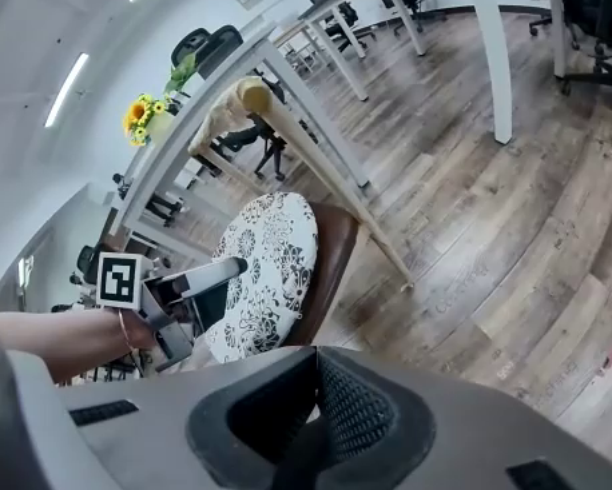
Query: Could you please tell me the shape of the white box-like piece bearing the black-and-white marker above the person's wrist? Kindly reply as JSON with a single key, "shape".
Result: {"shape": "cube"}
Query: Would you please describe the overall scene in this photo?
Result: This is a wide, distorted view of an indoor space that looks like an office, with white tables, dark chairs and wood-look flooring. On the left, an arm reaches in with a gripper device towards a round, patterned item on a brown seat. Part of a large grey device fills the bottom of the view.
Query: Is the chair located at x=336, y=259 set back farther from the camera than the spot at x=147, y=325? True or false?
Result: True.
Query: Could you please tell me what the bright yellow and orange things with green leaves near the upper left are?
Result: They are flowers that look like sunflowers.
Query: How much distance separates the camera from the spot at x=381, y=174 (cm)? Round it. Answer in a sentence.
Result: It's roughly 93 centimetres from the lens.
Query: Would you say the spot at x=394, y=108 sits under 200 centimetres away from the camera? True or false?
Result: True.
